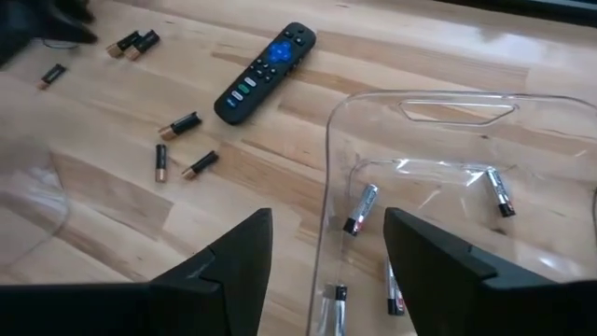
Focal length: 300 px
Query: Give me the width of the black remote located at (x=266, y=69), please. A rough figure will do. Use a full sentence.
Result: The width across the black remote located at (x=266, y=69) works out to 4 centimeters.
Query: Along whichever side is longest, how long is the black remote located at (x=266, y=69)? A rough figure will do. Use a full sentence.
Result: Measured along its longest side, the black remote located at (x=266, y=69) is about 14 centimeters.
Query: What's the camera's distance to the black remote located at (x=266, y=69)? A rough figure will do. Use a full sentence.
Result: The photo places the black remote located at (x=266, y=69) at a depth of 33 centimeters.
